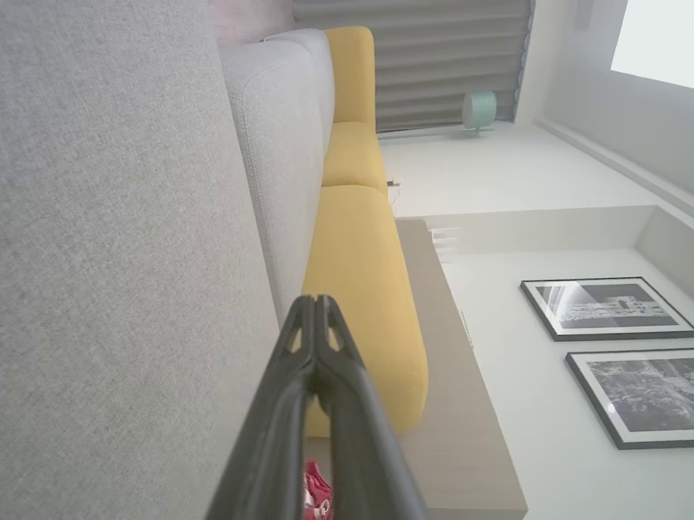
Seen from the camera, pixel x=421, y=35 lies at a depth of 328.0cm.
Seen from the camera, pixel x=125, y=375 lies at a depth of 17.8cm.
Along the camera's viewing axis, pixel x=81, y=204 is 15.4cm out.
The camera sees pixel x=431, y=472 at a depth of 89.7cm.
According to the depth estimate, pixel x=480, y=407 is 105.0cm from the camera.
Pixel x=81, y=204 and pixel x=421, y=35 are 378.1cm apart.
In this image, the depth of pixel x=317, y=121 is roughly 132.2cm.
